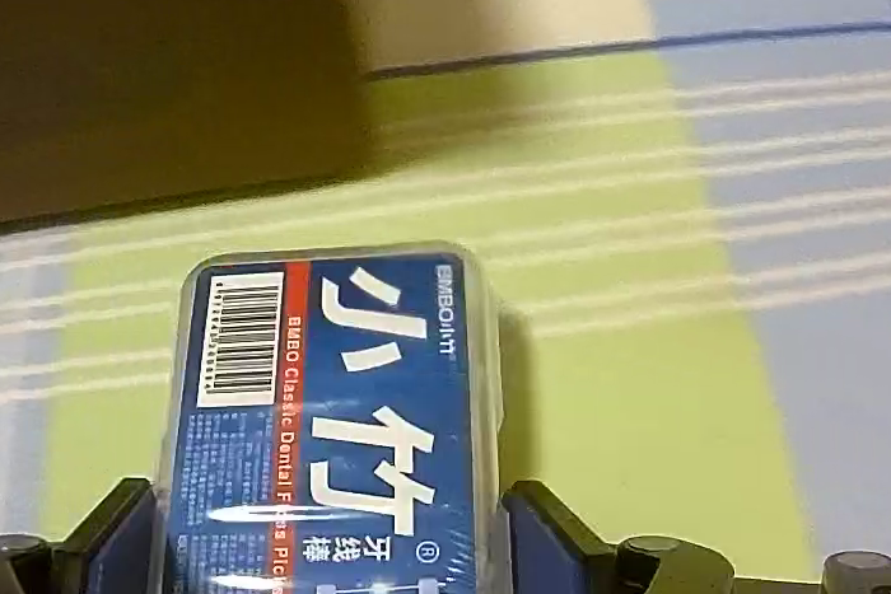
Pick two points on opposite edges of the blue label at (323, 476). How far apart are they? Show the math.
Actual size: about 4.1 cm
Opposite edges: (172, 476), (474, 476)
Size in the image = 474 - 172 = 302 px
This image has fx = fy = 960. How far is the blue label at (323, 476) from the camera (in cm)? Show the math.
Depth = focal length * actual size / size in the image = 960 * 4.1 / 302 = 13.0 cm
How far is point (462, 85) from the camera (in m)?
0.225
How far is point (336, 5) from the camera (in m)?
0.171
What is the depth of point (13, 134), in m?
0.192
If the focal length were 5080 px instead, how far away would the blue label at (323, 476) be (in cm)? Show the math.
Depth = focal length * actual size / size in the image = 5080 * 4.1 / 302 = 69.0 cm
